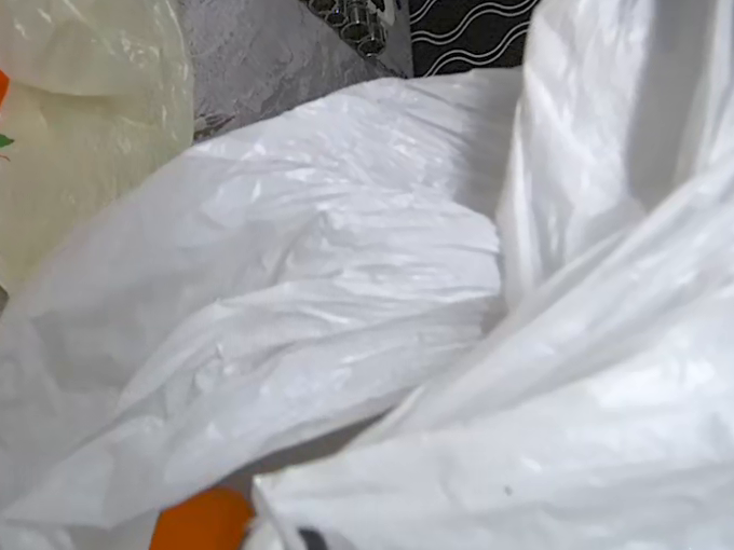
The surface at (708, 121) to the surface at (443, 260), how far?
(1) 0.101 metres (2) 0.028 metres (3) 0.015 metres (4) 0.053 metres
(4)
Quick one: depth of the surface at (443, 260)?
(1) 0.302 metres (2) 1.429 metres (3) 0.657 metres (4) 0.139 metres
(4)
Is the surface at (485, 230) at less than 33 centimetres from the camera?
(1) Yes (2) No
(1)
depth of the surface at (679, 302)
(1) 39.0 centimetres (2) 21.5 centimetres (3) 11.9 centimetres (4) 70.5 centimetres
(3)
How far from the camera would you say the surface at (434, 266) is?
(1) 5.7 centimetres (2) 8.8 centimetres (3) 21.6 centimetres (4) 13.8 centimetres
(4)
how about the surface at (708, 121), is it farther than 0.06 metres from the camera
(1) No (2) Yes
(2)
